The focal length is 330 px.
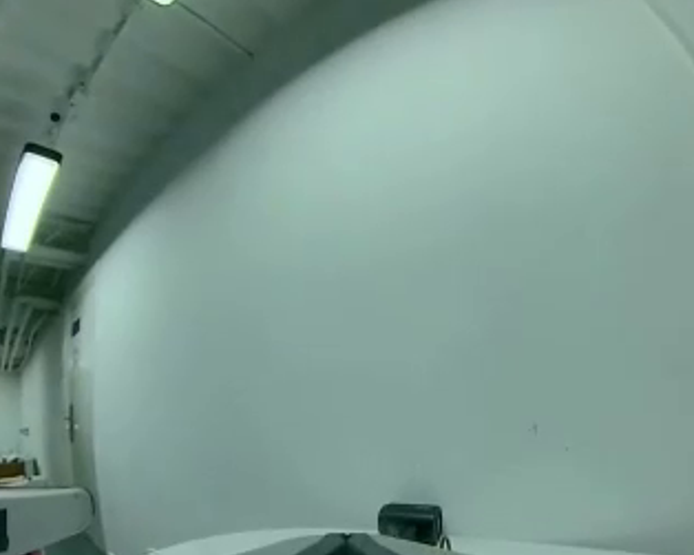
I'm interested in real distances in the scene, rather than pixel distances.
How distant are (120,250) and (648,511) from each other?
2443mm

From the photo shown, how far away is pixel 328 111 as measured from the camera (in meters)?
0.956

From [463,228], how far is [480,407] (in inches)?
13.14

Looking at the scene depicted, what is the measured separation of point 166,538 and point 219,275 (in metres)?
1.103

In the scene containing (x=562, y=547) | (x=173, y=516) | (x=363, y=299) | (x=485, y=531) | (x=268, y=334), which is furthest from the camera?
(x=173, y=516)

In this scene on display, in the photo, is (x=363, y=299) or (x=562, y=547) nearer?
(x=562, y=547)

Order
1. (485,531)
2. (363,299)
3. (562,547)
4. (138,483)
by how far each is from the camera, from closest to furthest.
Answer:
(562,547) < (485,531) < (363,299) < (138,483)

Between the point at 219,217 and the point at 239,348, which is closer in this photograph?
the point at 239,348

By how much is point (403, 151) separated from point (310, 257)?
1.083 feet

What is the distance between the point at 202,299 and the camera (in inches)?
44.22

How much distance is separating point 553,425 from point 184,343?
1.163m

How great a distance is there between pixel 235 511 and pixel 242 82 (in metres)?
1.611

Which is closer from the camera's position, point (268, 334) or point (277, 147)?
point (268, 334)

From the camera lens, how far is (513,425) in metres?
0.481

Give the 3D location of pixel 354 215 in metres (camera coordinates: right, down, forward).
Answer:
(0.018, -0.145, 0.800)

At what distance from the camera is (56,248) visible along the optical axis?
8.095 ft

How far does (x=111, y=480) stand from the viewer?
143.4cm

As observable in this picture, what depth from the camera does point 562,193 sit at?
53.7 cm

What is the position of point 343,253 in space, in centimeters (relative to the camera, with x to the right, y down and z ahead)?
(-0.8, -5.7, 79.1)

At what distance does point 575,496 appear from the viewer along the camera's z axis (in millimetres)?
383

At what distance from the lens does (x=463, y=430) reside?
1.730 ft

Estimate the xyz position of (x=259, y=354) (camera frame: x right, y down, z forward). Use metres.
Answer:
(-0.241, 0.204, 0.879)

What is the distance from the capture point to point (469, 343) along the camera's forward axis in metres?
0.567
